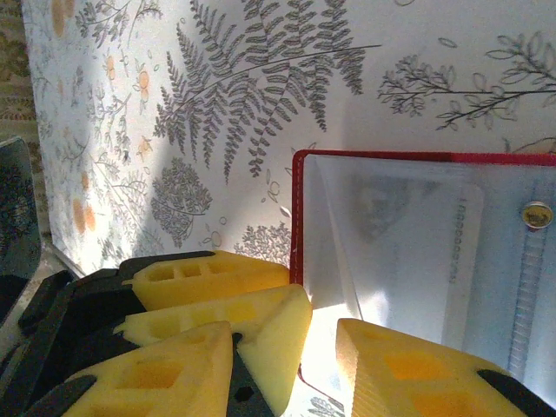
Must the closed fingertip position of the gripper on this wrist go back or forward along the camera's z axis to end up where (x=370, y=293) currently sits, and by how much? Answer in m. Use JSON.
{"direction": "forward", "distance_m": 0.029}

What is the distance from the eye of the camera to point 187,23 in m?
0.182

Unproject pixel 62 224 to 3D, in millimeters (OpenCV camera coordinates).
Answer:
(-278, 21, 429)

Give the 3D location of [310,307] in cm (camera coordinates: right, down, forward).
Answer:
(1.1, 3.7, 12.7)

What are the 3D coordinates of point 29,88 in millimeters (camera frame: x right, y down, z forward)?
(-370, -177, 494)

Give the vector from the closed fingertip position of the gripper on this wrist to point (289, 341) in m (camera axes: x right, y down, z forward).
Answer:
(0.002, 0.009, 0.019)

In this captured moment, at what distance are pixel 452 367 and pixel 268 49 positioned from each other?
0.132 metres

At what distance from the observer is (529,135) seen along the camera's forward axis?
87mm

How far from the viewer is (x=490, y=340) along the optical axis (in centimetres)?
9.3

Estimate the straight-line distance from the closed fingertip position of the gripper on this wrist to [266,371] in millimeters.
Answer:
15

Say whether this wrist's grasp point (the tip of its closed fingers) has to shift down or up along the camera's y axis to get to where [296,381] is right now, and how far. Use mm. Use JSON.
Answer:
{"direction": "down", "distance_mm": 48}

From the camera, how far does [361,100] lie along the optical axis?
11.8 centimetres

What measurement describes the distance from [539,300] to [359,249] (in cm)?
5.4

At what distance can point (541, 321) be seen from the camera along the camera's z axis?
8.3 centimetres

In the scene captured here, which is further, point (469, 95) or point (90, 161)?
point (90, 161)

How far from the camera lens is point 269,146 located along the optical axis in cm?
15.2

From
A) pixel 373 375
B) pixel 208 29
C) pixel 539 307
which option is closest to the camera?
pixel 373 375

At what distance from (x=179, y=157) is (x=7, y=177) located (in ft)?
0.369

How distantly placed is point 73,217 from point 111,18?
0.240m

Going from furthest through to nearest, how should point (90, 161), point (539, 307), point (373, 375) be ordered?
point (90, 161) > point (539, 307) > point (373, 375)

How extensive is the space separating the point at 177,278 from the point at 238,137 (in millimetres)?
73

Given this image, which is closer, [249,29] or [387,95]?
[387,95]

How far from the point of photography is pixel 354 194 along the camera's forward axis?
0.400ft

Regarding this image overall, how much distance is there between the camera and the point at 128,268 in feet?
0.458

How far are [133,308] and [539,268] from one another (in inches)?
5.09

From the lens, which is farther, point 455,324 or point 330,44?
point 330,44

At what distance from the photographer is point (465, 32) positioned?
0.093 metres
